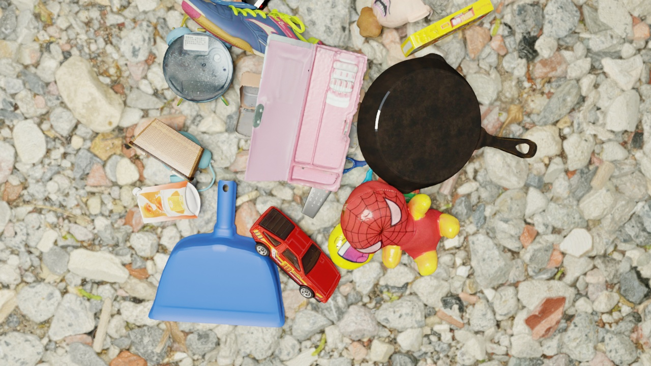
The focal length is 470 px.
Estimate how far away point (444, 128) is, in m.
0.793
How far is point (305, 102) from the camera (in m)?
0.725
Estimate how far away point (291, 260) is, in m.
0.802
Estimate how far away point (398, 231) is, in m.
0.766
